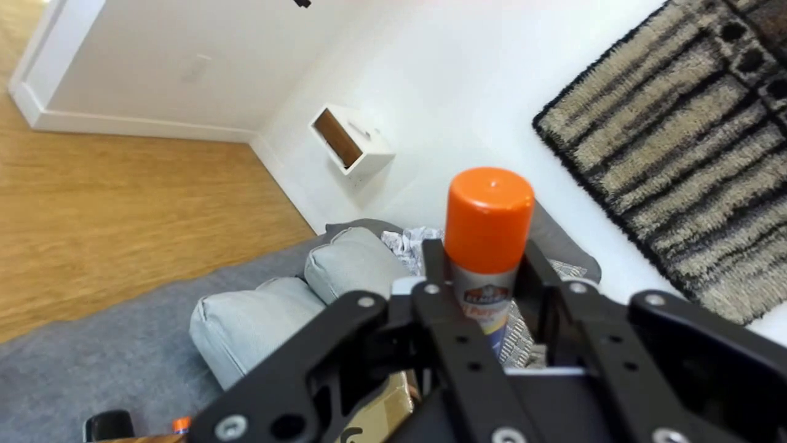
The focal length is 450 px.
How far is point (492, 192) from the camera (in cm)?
14.2
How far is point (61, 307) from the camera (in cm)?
131.3
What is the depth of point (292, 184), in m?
2.693
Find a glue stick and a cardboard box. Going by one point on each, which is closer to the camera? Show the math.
Glue stick: at (490, 194), depth ≈ 14.1 cm
Cardboard box: at (381, 416), depth ≈ 34.5 cm
Compare the depths: 14.1 < 34.5
Answer: glue stick
